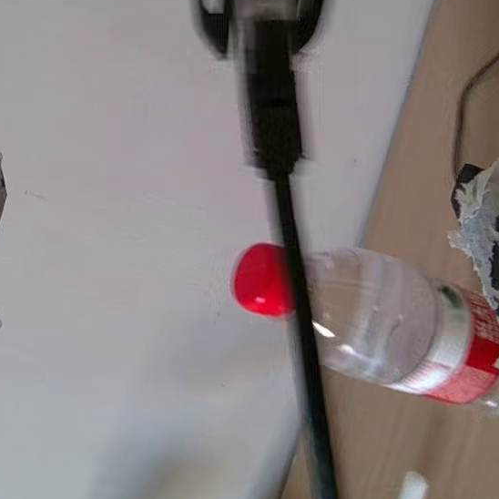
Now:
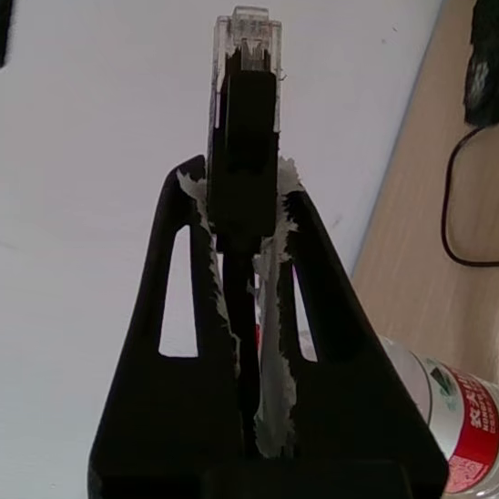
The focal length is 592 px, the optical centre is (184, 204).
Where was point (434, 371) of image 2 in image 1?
[443, 287]
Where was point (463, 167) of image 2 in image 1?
[474, 104]
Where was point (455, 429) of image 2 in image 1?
[463, 340]
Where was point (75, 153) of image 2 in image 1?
[95, 106]
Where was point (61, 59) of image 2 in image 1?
[78, 17]
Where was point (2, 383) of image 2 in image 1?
[38, 325]
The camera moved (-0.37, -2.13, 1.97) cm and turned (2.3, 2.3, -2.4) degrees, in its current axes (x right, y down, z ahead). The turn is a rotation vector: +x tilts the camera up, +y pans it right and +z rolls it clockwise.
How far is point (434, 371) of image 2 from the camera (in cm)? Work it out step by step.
Same point in image 1: (443, 287)
Lens distortion: small
With the camera's turn undone = (443, 287) rotated by (-2.3, -2.3, 2.4) degrees = (413, 320)
Shift in y = 320 - 371 = -51 px
Pixels from centre = 320 - 204 = 116 px
Depth = (focal length · move down - pixels from centre · move ahead) / shift = (592 · (-2.13) - 116 · 1.97) / (-51) = (-1260.96 - 228.52) / (-51) = -1489.48 / (-51) = 29.2 cm
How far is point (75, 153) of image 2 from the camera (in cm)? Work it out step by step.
Same point in image 1: (95, 106)
Lens distortion: small
With the camera's turn undone = (95, 106) rotated by (-2.3, -2.3, 2.4) degrees = (75, 126)
Shift in y = 126 - 153 = -27 px
Pixels from centre = 126 - 204 = -78 px
Depth = (focal length · move down - pixels from centre · move ahead) / shift = (592 · (-2.13) - (-78) · 1.97) / (-27) = (-1260.96 - (-153.66)) / (-27) = -1107.3 / (-27) = 41.0 cm
